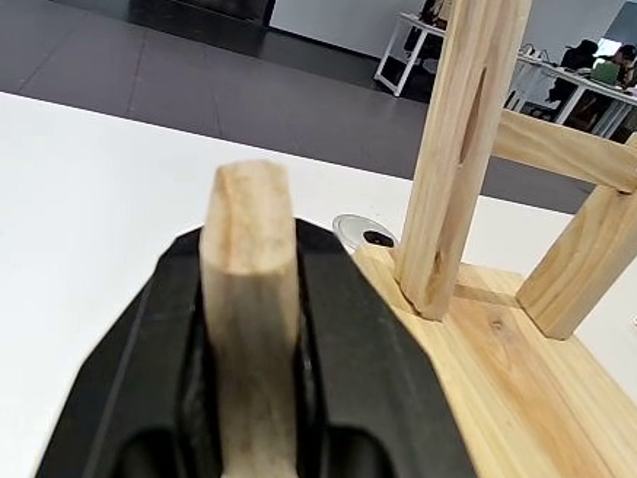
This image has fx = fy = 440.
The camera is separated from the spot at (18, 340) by 19.3cm.
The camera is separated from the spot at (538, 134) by 24.5cm.
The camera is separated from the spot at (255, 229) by 6.4cm.
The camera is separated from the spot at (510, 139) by 24.2cm.
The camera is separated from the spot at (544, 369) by 28.3cm.
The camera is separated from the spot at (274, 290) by 6.1cm.
